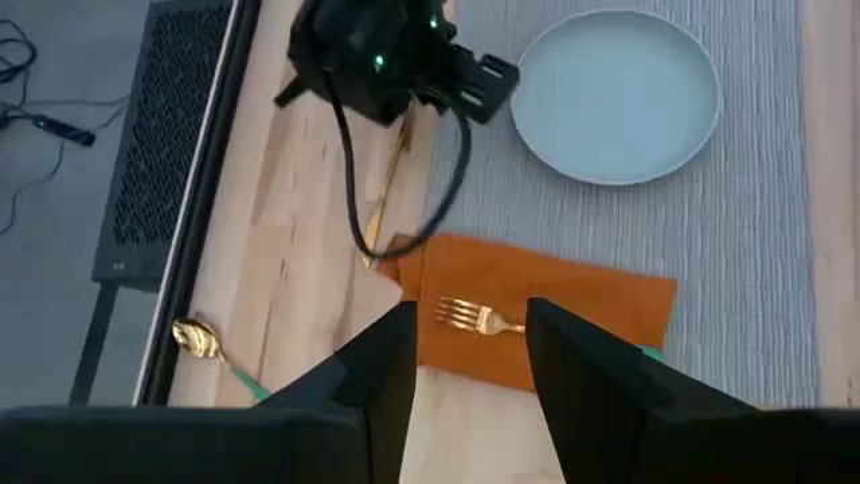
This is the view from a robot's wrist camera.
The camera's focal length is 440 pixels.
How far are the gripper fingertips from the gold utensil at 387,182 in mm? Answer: 378 mm.
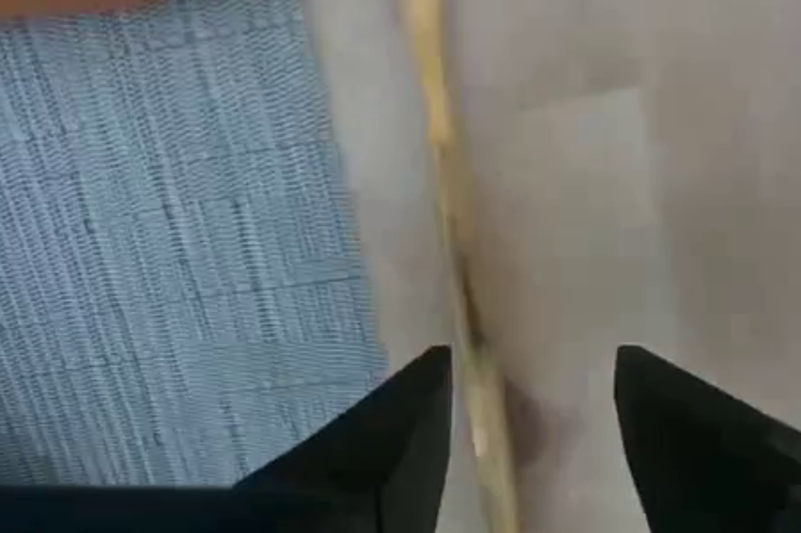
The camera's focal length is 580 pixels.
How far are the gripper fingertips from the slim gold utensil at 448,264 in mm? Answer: 31 mm.
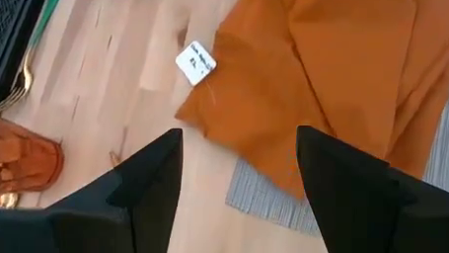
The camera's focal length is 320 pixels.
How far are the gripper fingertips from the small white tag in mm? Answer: 260 mm.
